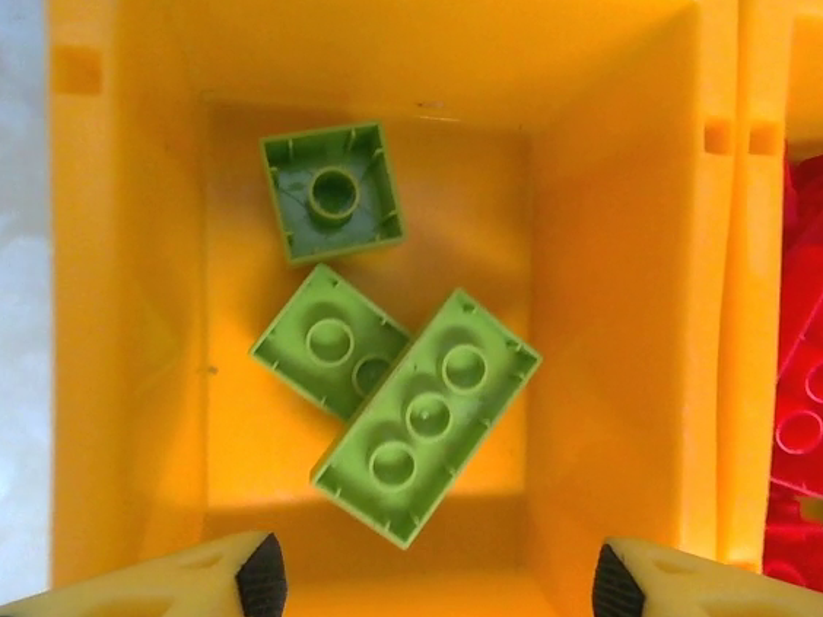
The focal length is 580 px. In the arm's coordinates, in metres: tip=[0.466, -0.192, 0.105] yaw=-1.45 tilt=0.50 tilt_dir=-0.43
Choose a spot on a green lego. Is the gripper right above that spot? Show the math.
Green lego: at (396, 458)
Going straight down, the gripper lands at: (378, 479)
Gap right in the image ≈ 0.005 m
Gap up in the image ≈ 0.004 m
Image right, in the arm's axes = (cos(yaw), sin(yaw)) = (cos(-1.45), sin(-1.45)) = (0.121, -0.993)
Image up, in the arm's axes = (-sin(yaw), cos(yaw)) = (0.993, 0.121)
Move = gap right · image right + gap up · image up = 0.005 · (0.121, -0.993) + 0.004 · (0.993, 0.121) = (0.005, -0.004) m
Target = tip + move = (0.466, -0.192) + (0.005, -0.004) = (0.471, -0.196) m
Distance to move = √(0.005² + (-0.004)²) = 0.006 m
Lined up (within 0.02 m)? 0.006 < 0.02, so yes
